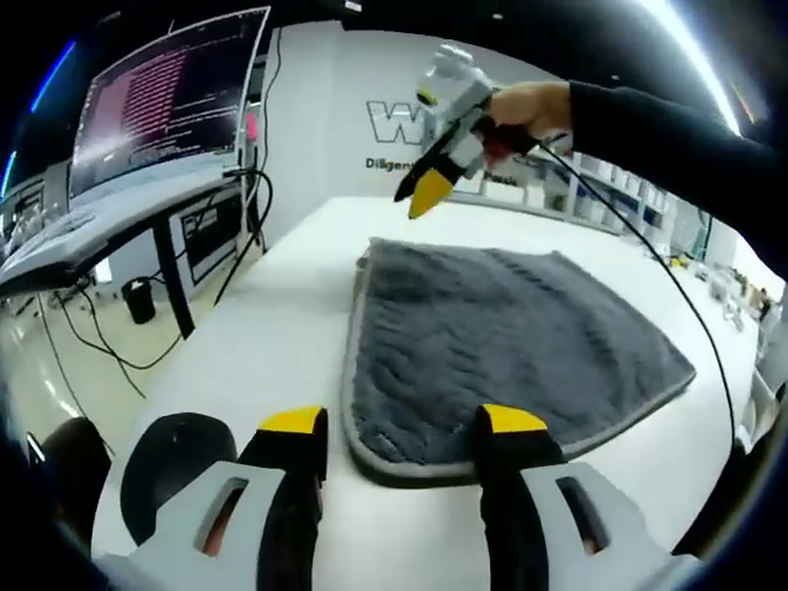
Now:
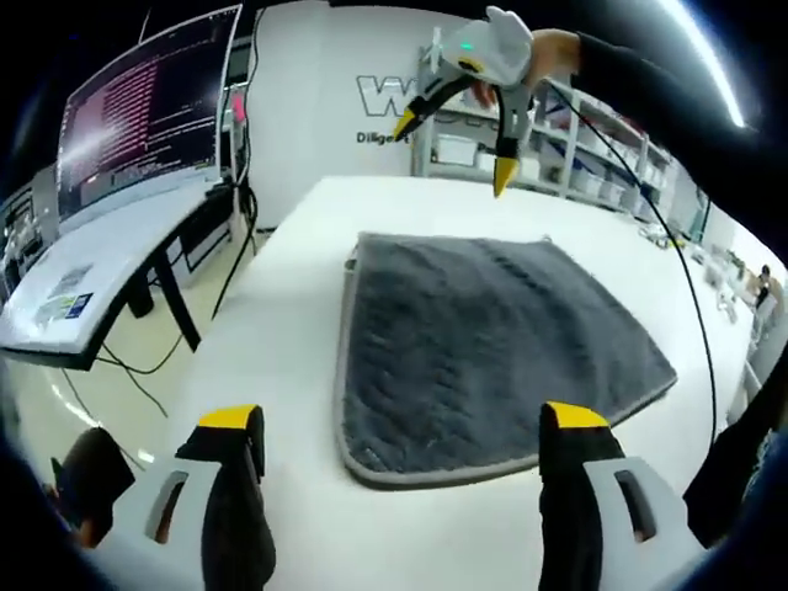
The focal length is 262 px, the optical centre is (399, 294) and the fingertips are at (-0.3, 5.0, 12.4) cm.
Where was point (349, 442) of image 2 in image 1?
[358, 425]
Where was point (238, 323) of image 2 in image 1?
[240, 309]
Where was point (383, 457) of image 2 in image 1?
[400, 445]
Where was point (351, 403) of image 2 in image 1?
[363, 386]
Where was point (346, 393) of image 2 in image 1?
[357, 374]
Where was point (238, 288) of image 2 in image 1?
[242, 280]
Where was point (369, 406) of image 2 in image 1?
[384, 392]
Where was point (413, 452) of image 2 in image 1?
[435, 441]
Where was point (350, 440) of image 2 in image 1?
[360, 423]
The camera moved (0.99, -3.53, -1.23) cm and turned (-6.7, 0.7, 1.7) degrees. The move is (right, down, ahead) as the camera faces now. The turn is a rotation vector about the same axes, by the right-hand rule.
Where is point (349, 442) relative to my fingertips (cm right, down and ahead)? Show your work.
Match in image 1: (358, 425)
Lens distortion: too large to triangulate
Estimated depth: about 13.5 cm
Right of the camera: about -3.0 cm
Down from the camera: about 8.8 cm
From the fingertips = (right, down, depth) - fingertips = (-3.0, 8.8, 13.5) - (-0.3, 5.0, 12.4) = (-2.7, 3.8, 1.1) cm
If I closed now, would that point be between the fingertips? no
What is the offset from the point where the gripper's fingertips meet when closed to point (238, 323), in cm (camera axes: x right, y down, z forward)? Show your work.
Match in image 1: (240, 309)
Lens distortion: noticeable, but triangulation still works here
With the camera's turn undone = (240, 309) rotated by (6.7, -0.7, -1.7) degrees = (236, 283)
Disparity in y = 283 - 323 = -40 px
Pixels from centre = 283 - 294 = -11 px
Depth = (focal length * move down - pixels from centre * move ahead) / disparity = (262 * (-3.53) - (-11) * (-1.23)) / (-40) = (-924.86 - 13.53) / (-40) = -938.39 / (-40) = 23.5 cm
Right of the camera: about -16.8 cm
Down from the camera: about 3.0 cm
From the fingertips = (right, down, depth) - fingertips = (-16.8, 3.0, 23.5) - (-0.3, 5.0, 12.4) = (-16.5, -2.0, 11.1) cm
If I closed now, would that point be between the fingertips? no
